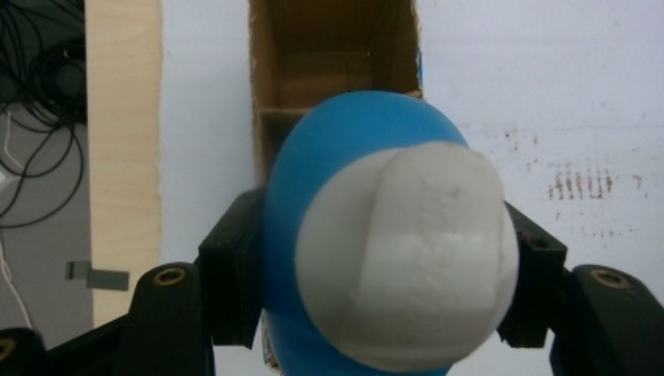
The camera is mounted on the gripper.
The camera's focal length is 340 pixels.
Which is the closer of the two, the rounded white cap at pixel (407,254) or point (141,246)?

the rounded white cap at pixel (407,254)

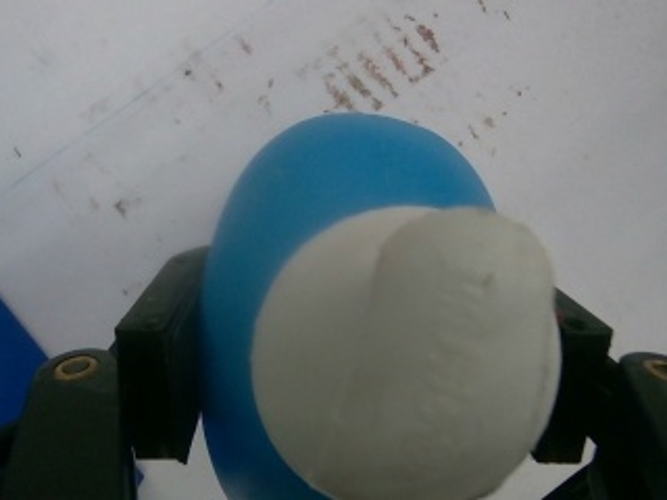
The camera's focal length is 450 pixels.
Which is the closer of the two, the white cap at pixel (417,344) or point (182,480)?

the white cap at pixel (417,344)

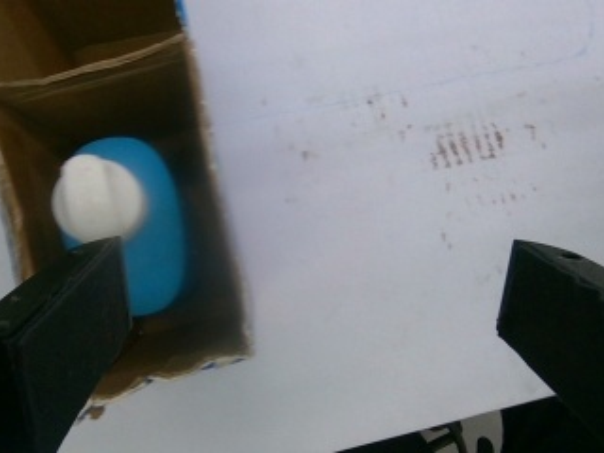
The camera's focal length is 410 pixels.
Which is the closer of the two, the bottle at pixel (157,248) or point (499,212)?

the bottle at pixel (157,248)

